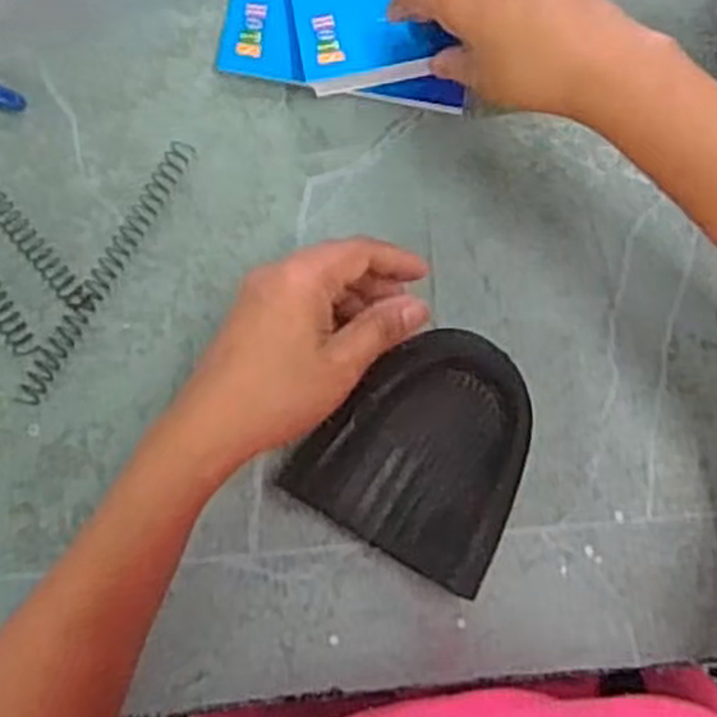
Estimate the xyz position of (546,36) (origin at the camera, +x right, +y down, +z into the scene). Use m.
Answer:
(0.077, -0.132, 0.374)

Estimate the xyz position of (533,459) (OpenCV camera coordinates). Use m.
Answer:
(0.085, 0.048, 0.469)

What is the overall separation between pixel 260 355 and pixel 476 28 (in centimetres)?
16.3

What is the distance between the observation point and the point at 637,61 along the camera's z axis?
36.5 cm

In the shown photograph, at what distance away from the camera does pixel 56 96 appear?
49.6 centimetres

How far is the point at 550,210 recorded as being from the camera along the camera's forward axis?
0.479m

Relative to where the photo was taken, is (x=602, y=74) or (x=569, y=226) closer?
(x=602, y=74)

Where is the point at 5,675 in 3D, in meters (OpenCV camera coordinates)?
(-0.133, 0.118, 0.381)

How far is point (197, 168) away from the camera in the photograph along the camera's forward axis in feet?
1.607

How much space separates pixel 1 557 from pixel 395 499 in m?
0.194

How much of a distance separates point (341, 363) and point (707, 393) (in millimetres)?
193

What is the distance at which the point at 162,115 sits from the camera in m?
0.492

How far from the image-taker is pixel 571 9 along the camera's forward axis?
0.374m

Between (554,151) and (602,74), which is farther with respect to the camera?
(554,151)

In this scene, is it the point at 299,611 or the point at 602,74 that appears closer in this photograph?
the point at 602,74

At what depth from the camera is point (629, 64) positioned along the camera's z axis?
366 mm

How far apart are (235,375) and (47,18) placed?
0.245 meters

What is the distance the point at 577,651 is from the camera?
458 mm

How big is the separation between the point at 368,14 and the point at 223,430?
9.03 inches

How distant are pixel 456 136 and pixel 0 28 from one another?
252 mm

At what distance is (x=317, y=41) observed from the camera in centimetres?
47.0
